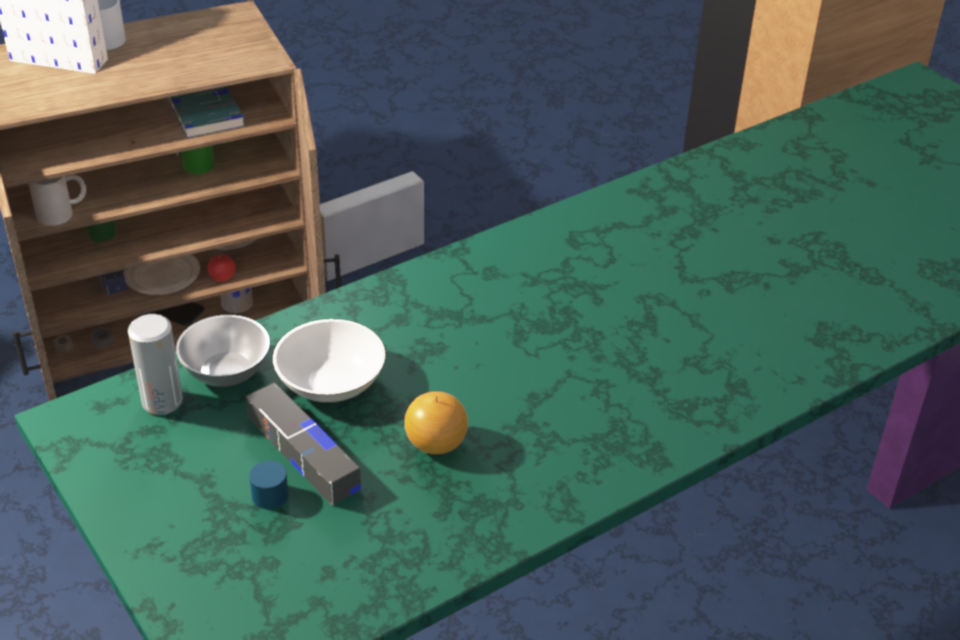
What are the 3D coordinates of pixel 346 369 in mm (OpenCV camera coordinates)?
(-181, 67, 1872)

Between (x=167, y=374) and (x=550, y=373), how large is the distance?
51.0 cm

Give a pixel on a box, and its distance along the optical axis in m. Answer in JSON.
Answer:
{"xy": [304, 443], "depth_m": 1.714}

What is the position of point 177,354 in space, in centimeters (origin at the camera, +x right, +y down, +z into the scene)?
(-40.0, 4.6, 182.3)

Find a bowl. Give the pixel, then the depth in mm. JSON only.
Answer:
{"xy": [329, 360], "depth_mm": 1884}

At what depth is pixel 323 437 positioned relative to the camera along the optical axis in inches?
67.83

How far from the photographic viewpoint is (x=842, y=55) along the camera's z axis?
8.858ft

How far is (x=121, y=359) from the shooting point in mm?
3151

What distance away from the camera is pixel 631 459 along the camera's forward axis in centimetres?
176.0

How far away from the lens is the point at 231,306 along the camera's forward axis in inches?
128.47

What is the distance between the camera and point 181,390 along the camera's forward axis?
1.81m

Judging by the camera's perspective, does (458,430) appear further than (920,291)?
No

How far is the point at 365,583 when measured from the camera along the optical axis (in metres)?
1.60

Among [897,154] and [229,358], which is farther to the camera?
[897,154]

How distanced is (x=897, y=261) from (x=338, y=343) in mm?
858

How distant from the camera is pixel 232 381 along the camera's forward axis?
181.1 centimetres

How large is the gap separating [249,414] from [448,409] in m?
0.27

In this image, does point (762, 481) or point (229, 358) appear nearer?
point (229, 358)

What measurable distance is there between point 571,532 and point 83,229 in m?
1.79
